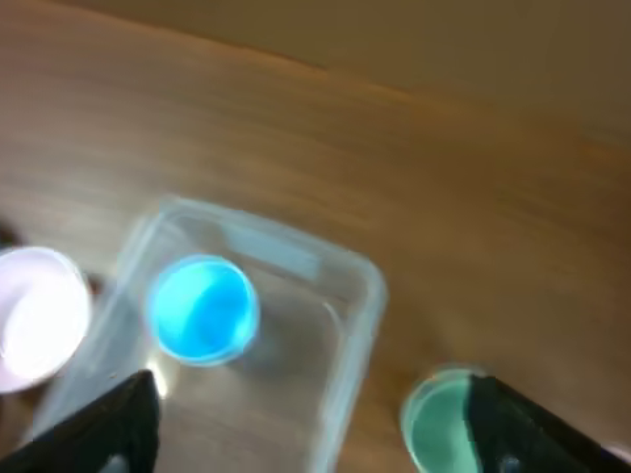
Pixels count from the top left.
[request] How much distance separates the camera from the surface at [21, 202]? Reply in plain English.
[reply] The depth is 42.6 centimetres.
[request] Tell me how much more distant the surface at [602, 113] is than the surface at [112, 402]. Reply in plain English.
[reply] About 35.5 centimetres further away.
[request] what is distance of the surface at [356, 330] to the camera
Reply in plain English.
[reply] Approximately 38.2 centimetres.
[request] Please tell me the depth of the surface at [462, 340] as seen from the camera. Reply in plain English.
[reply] Somewhere near 37.7 centimetres.
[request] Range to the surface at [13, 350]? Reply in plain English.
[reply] 37.8 centimetres.
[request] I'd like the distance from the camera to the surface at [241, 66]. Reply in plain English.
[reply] Approximately 47.5 centimetres.
